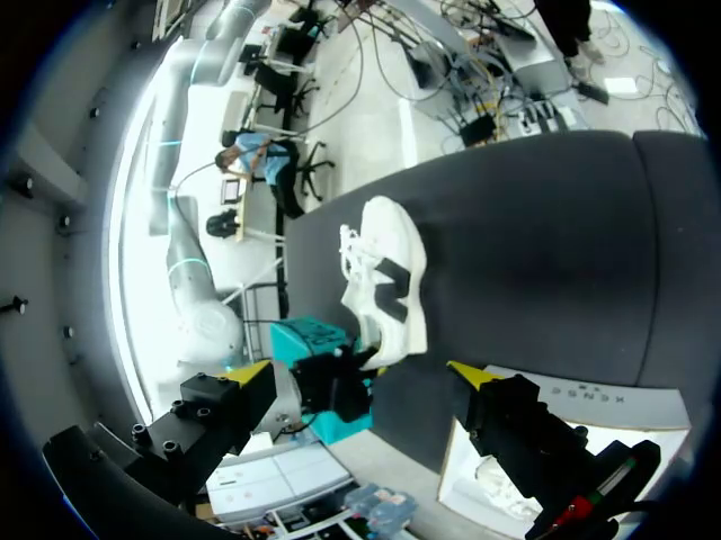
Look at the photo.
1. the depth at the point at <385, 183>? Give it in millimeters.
About 516 mm from the camera.
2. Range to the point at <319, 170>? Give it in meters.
I'd estimate 2.378 m.
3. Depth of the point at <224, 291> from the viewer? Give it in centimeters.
Looks like 250.0 cm.
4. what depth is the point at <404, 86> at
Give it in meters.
It's 1.333 m away.
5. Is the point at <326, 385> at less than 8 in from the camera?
Nope.
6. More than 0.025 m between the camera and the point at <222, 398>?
Yep.
